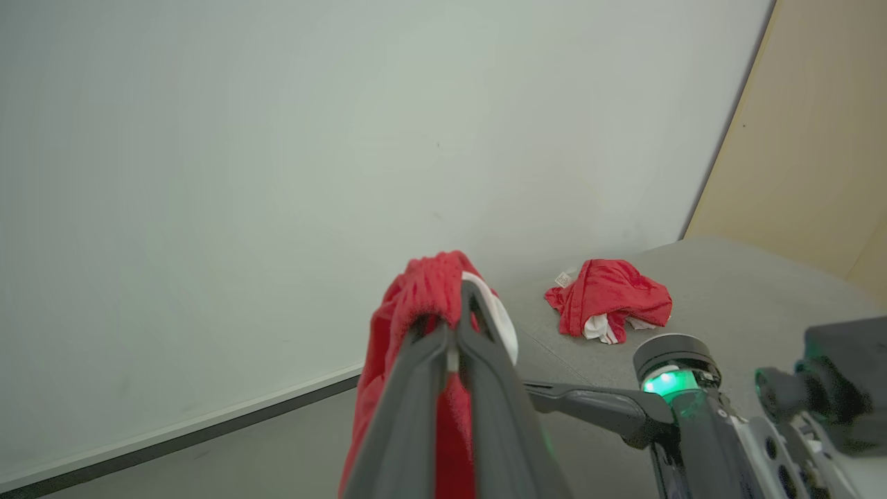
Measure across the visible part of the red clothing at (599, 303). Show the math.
Real span ≈ 18.1 cm
Opposite edges: (560, 319), (655, 281)
Apparent span = sqrt((655 - 560)^2 + (319 - 281)^2) = 102 px
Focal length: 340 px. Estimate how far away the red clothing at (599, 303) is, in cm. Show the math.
Depth = focal length * real span / apparent span = 340 * 18.1 / 102 = 60.3 cm
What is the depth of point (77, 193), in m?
0.436
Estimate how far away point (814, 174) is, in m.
1.178
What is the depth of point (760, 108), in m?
1.279
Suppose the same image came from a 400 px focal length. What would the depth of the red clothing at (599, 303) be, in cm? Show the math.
Depth = focal length * real span / apparent span = 400 * 18.1 / 102 = 71.0 cm
